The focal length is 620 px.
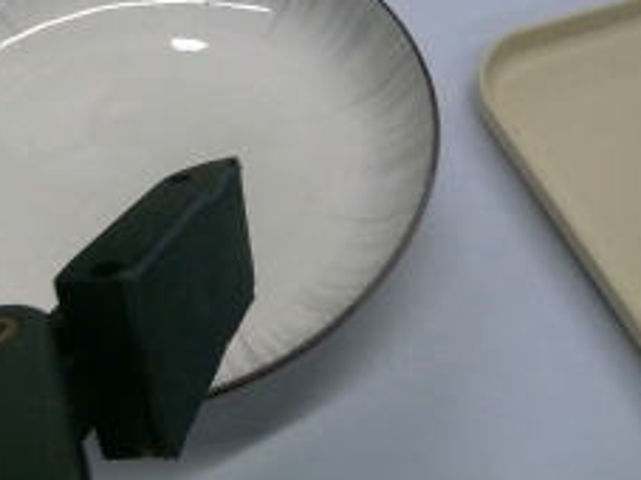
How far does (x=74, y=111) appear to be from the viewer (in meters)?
0.223

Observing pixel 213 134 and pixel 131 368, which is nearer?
pixel 131 368

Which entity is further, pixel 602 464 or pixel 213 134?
pixel 213 134

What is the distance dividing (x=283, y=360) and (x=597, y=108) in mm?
165

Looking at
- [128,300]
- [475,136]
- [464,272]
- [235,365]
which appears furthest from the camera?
[475,136]

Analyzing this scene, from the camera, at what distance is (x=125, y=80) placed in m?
0.230

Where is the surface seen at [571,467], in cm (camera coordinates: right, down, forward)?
(7.4, 6.7, 17.3)

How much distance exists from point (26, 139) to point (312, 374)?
0.401 ft

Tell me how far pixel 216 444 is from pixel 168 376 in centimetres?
10.0

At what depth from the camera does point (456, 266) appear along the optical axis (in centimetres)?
20.1

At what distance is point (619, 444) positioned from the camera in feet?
0.576

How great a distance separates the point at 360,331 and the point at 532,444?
61mm

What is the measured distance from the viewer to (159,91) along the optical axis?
228 millimetres

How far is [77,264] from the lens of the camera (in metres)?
0.079

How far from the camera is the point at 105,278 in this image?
0.246 feet

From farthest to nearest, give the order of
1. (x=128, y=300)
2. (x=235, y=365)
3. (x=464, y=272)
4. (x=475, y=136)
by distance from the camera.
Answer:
(x=475, y=136) → (x=464, y=272) → (x=235, y=365) → (x=128, y=300)

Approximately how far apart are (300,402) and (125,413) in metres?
0.104

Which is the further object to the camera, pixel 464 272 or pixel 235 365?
pixel 464 272

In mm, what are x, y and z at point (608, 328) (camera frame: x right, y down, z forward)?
(96, 30, 192)

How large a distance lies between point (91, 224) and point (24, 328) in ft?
0.440

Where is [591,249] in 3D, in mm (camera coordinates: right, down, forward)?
(91, 4, 195)

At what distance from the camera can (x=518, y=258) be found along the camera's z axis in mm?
203

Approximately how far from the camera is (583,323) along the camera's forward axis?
0.634 ft
